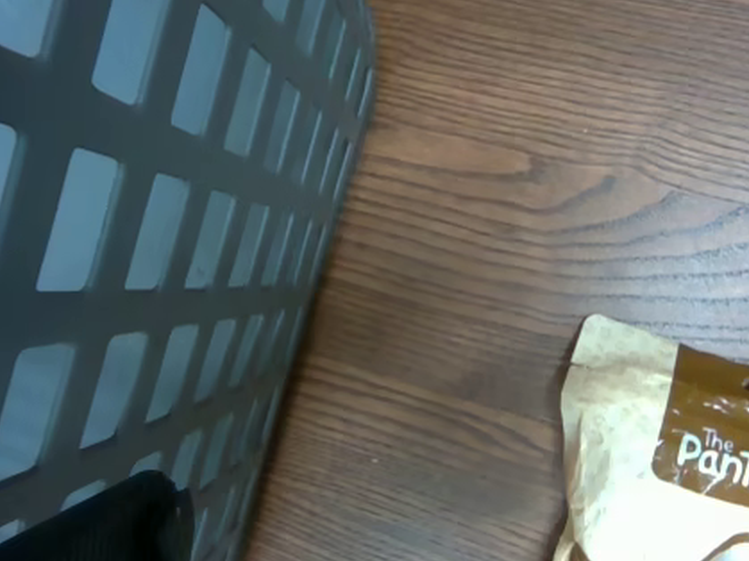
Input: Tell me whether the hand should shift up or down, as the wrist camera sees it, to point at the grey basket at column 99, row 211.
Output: up
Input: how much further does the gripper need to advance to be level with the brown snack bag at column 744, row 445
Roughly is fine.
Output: 116 mm
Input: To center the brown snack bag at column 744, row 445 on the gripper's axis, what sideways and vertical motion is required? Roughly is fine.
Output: right: 117 mm, then down: 85 mm
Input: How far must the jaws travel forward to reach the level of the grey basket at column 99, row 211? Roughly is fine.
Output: 39 mm
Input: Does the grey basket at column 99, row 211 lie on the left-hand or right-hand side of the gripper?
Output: left
